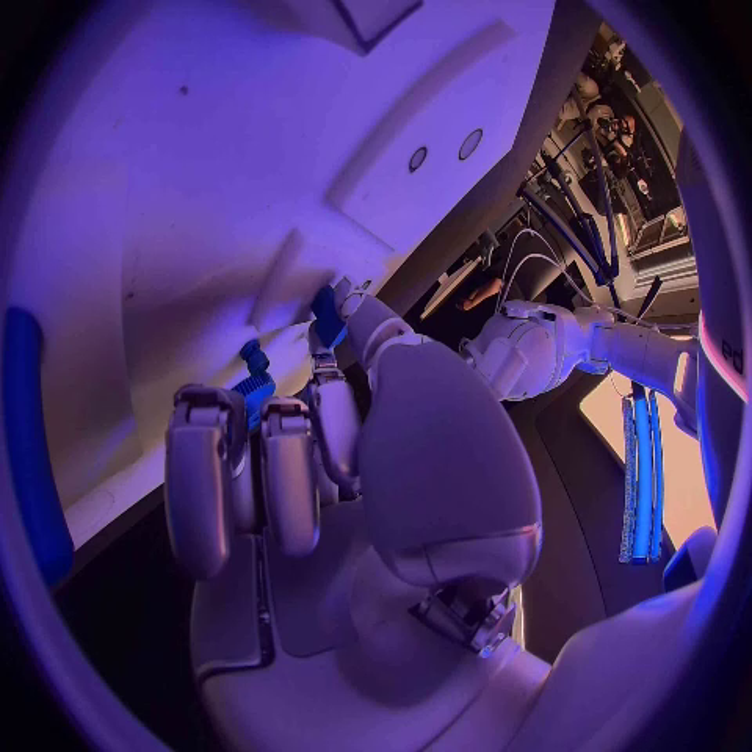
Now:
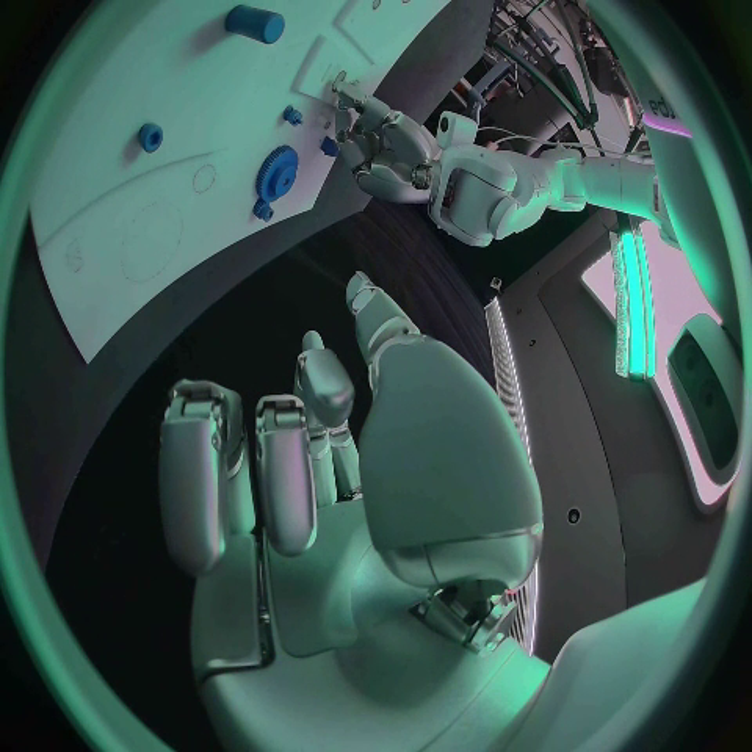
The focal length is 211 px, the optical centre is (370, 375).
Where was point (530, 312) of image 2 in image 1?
[526, 443]
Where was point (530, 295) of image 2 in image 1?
[527, 425]
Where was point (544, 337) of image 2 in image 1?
[540, 471]
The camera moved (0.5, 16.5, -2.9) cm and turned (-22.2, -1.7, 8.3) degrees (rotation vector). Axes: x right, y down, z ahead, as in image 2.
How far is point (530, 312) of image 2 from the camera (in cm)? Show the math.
In image 1: (526, 443)
Lens distortion: too large to triangulate
Depth by eye ≈ 195.1 cm
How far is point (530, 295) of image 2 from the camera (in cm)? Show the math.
In image 1: (527, 425)
Lens distortion: too large to triangulate
Depth by eye ≈ 204.4 cm
